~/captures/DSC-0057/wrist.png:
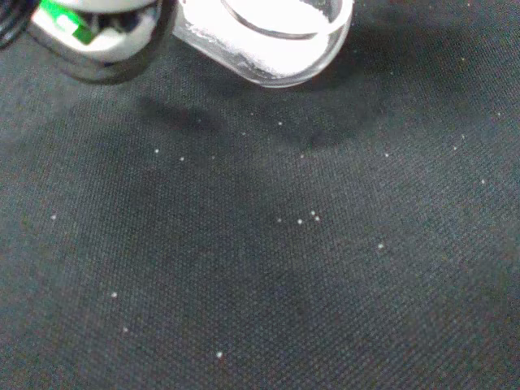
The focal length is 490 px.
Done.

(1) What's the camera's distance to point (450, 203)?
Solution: 9.9 centimeters
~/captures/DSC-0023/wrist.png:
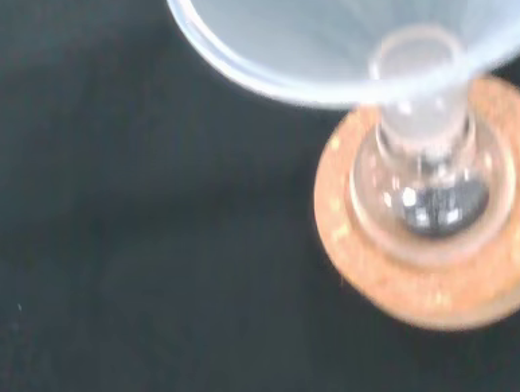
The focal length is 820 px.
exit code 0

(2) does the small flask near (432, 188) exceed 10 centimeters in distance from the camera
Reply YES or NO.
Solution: YES
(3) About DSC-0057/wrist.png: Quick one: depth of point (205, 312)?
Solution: 8.6 centimeters
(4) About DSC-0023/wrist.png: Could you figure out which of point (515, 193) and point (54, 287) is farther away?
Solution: Point (54, 287)
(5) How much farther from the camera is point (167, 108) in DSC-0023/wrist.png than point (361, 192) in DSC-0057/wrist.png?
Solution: 24.2 centimeters
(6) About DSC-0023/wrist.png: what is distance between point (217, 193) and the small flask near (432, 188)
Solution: 10.1 centimeters
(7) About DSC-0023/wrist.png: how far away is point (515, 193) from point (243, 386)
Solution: 11.6 centimeters
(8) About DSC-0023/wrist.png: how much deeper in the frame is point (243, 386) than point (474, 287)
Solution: 4.3 centimeters
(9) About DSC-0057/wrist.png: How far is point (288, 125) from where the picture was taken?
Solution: 11.7 centimeters
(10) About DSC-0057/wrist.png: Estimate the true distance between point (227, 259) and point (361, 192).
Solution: 3.1 centimeters
